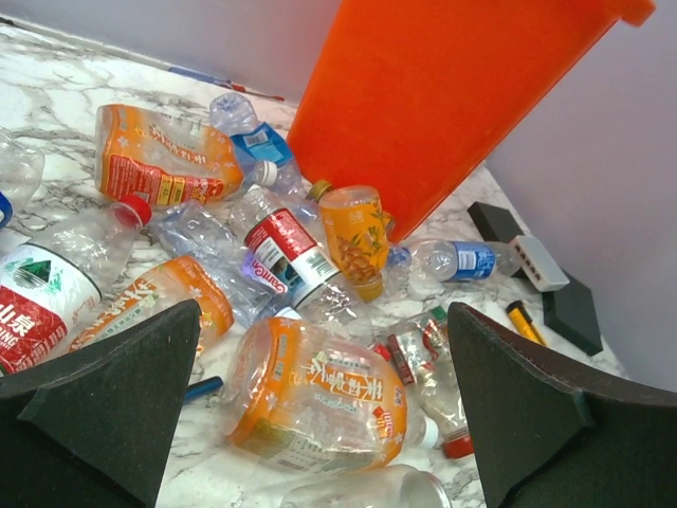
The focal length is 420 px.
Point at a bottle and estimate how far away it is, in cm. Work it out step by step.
Position in the image: (55, 275)
Edges: (28, 243), (93, 307)
Size in the image = √((93 - 28)² + (307 - 243)²) = 91 px
Real size ≈ 6.6 cm
Distance from the camera = focal length × real size / size in the image = 420 × 6.6 / 91 = 30.5 cm
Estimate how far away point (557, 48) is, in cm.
38.9
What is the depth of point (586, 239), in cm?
81.5
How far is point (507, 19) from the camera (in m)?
0.39
